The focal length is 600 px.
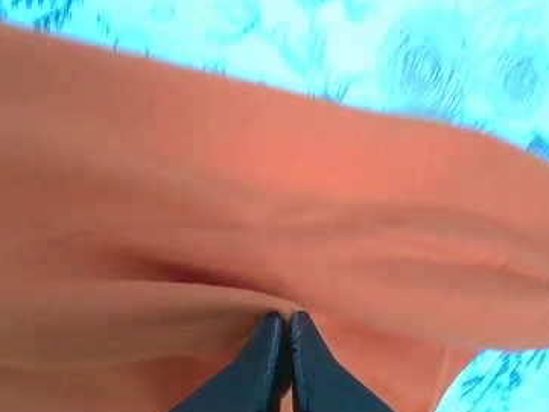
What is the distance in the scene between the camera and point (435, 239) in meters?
0.191

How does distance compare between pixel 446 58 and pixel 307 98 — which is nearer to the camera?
pixel 307 98

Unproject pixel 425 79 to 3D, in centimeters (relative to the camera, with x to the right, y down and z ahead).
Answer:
(5.0, -4.2, 20.1)

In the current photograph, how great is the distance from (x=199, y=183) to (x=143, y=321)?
41 millimetres

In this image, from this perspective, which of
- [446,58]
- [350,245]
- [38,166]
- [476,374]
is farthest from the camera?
[476,374]

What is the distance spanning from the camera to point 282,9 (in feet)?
0.584

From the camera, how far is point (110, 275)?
16.1 centimetres

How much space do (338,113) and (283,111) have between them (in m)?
0.019

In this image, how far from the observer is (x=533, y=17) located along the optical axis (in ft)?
0.702

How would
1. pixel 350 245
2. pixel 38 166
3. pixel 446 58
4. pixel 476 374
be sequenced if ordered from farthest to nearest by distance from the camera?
pixel 476 374 > pixel 446 58 > pixel 350 245 > pixel 38 166

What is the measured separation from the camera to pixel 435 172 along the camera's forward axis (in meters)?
0.197

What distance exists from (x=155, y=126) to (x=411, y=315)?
0.316 feet

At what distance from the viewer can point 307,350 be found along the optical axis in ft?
0.369

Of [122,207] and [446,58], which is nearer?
[122,207]

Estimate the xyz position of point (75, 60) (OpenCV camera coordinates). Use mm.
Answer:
(-49, -36, 152)

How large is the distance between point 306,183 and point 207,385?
9.6cm

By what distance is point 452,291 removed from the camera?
18.9cm

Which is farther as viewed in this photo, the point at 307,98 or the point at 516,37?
the point at 516,37

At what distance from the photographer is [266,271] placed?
0.566ft

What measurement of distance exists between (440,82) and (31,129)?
0.428ft

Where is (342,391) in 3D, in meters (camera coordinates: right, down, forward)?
(0.011, 0.029, 0.091)

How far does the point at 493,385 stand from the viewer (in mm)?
243
